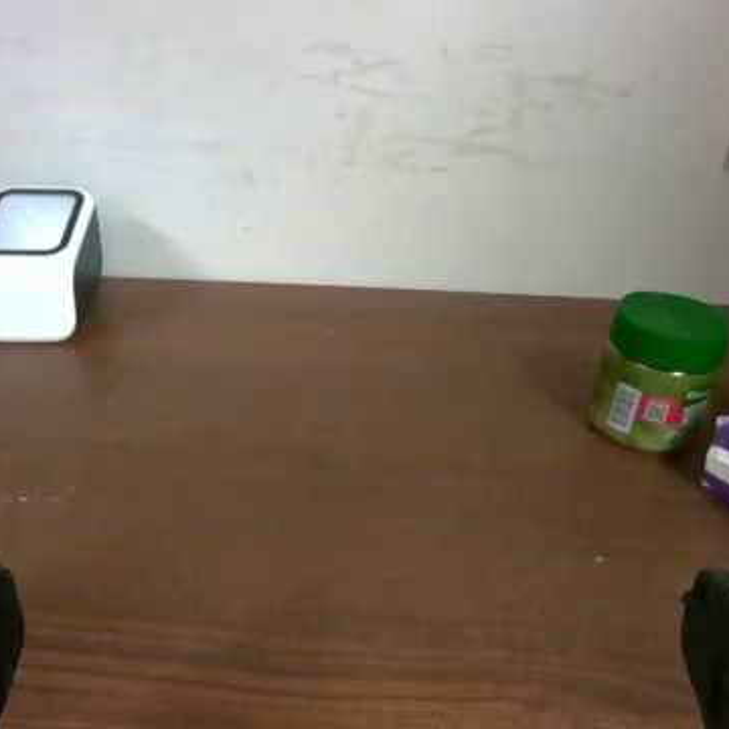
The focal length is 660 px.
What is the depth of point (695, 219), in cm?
58.9
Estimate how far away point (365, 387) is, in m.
0.473
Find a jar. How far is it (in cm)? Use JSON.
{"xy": [671, 333], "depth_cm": 37.6}
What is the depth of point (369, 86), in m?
0.541
